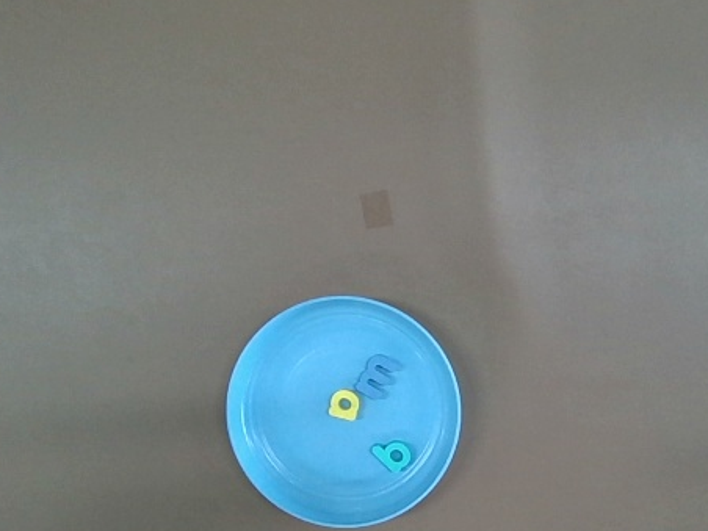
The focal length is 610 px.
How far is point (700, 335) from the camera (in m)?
0.53
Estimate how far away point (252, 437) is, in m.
0.52
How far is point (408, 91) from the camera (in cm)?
50.9
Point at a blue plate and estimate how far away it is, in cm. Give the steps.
Pixel: (356, 464)
Opposite edges: (227, 411), (461, 411)
Apparent size = 461 - 227 = 234 px
True size ~ 19.7 cm
Depth = focal length * true size / apparent size = 610 * 19.7 / 234 = 51.4 cm
